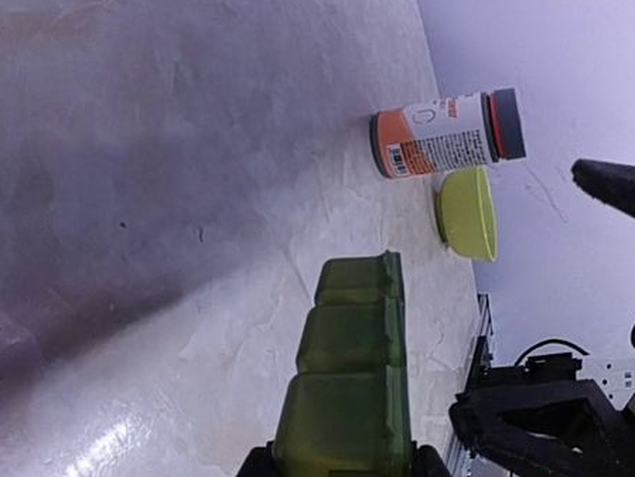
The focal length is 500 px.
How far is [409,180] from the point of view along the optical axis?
1.452ft

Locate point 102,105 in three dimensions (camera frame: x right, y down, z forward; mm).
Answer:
(-66, -40, 140)

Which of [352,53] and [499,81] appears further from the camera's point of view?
[499,81]

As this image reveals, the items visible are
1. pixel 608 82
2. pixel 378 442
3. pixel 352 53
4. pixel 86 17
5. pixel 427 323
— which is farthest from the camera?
pixel 608 82

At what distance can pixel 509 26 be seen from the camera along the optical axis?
0.64m

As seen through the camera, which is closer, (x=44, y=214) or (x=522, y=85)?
(x=44, y=214)

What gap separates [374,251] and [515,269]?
0.51 metres

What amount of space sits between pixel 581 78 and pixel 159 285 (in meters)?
0.69

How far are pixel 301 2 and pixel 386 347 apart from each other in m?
0.24

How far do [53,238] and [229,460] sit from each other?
104 mm

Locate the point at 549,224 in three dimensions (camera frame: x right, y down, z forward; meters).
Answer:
(0.358, -0.020, 0.717)

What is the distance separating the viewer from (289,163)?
24.4cm

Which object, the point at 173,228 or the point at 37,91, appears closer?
the point at 37,91

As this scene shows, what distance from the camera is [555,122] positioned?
0.67 meters

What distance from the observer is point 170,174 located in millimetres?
166

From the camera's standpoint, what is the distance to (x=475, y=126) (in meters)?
0.32

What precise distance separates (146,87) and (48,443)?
11.5 centimetres

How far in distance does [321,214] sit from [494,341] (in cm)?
65.4

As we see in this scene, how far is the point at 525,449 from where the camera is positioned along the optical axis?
0.11 meters

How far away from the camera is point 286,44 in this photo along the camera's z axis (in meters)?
0.25

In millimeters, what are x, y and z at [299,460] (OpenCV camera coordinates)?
(-3, 38, 79)

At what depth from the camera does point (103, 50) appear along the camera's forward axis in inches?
5.53

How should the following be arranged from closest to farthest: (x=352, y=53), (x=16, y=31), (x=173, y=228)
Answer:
(x=16, y=31)
(x=173, y=228)
(x=352, y=53)
